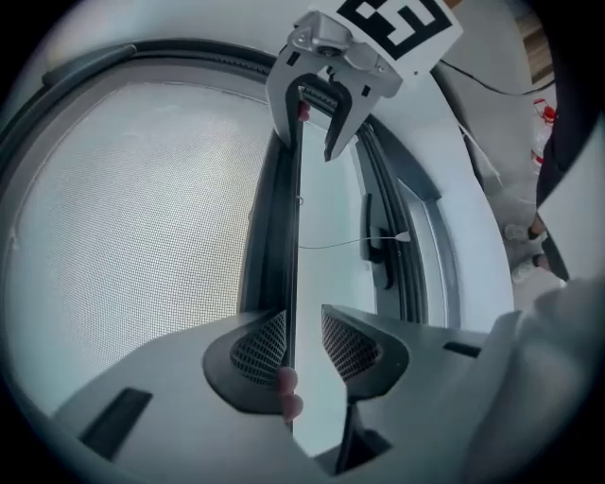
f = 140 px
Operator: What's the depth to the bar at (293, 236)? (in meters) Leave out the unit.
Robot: 0.117
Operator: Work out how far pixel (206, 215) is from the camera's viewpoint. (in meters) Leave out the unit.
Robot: 0.166
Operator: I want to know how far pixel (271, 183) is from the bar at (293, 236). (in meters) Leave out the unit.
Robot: 0.051
